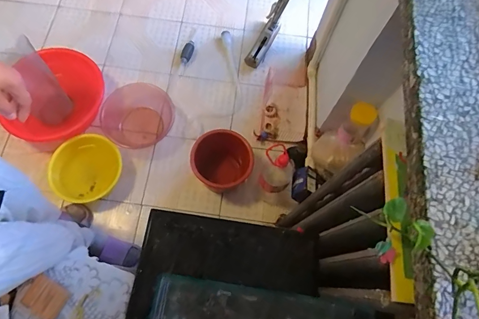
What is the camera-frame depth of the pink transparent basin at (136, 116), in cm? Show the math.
Edge pixels: (98, 115), (174, 115)
Actual span across the line of sight ≈ 30.0 cm
Span in the image = 174 - 98 = 76 px
Focal length ≈ 340 px
Depth = focal length · actual span / span in the image = 340 · 30.0 / 76 = 134.2 cm
